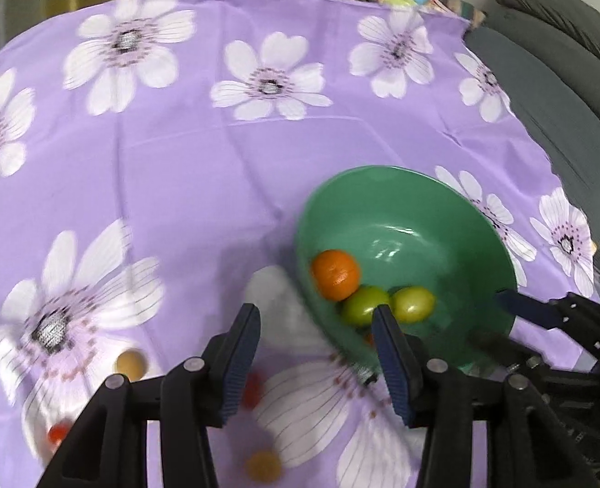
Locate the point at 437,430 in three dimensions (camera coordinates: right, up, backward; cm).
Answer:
(3.1, -4.4, -4.9)

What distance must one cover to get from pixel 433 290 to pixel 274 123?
1.077 ft

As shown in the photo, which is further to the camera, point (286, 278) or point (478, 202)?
point (478, 202)

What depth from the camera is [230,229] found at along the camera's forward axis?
0.879 feet

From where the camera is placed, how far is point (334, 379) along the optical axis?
18.7cm

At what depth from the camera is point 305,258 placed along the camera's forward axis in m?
0.190

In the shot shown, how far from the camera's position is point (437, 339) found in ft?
0.764

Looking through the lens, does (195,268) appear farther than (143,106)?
No

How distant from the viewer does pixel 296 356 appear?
0.200 m

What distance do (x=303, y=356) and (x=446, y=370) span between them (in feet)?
0.471

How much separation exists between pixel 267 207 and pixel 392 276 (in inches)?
5.76

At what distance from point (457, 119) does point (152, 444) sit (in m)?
0.775

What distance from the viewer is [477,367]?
0.151 metres

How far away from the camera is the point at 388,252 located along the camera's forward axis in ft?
0.952

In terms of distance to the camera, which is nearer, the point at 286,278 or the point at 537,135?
the point at 286,278

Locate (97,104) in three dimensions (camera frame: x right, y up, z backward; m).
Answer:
(-0.343, 0.227, -0.335)

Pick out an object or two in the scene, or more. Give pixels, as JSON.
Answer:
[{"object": "grey sofa", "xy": [594, 78]}]

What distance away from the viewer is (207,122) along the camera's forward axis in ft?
1.263
